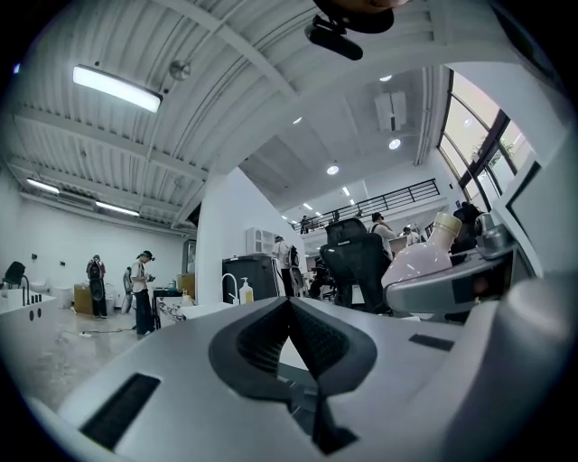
Prompt: Does the spot at (348, 180) fall at a range of less than 300 cm from the camera? Yes or no?
Response: no

Prompt: Does the spot at (195, 134) fall at a range of less than 100 cm from the camera? Yes or no?
Response: no

Prompt: Does the spot at (219, 231) fall at a range of less than 360 cm from the camera? Yes or no?
Response: yes

